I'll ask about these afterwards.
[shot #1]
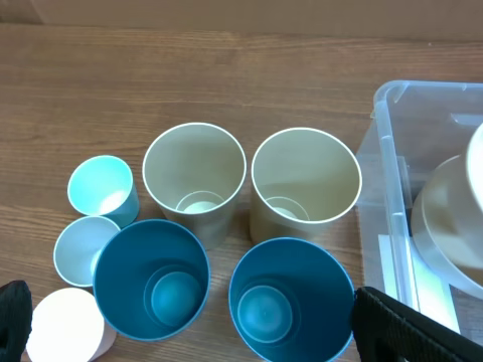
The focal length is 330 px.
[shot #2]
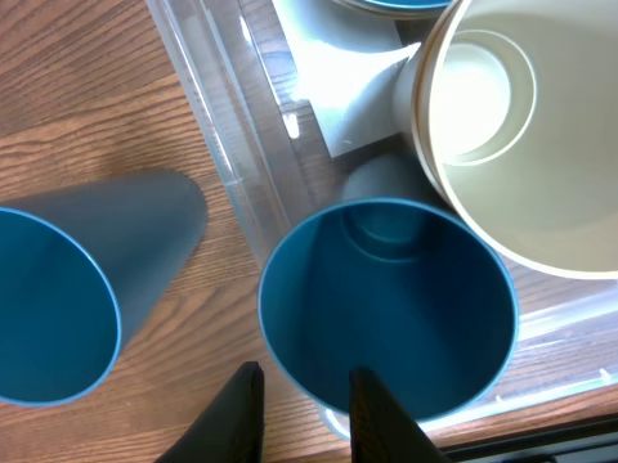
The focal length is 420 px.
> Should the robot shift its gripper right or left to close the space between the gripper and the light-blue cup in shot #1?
left
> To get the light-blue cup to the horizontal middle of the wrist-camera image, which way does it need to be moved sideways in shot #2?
right
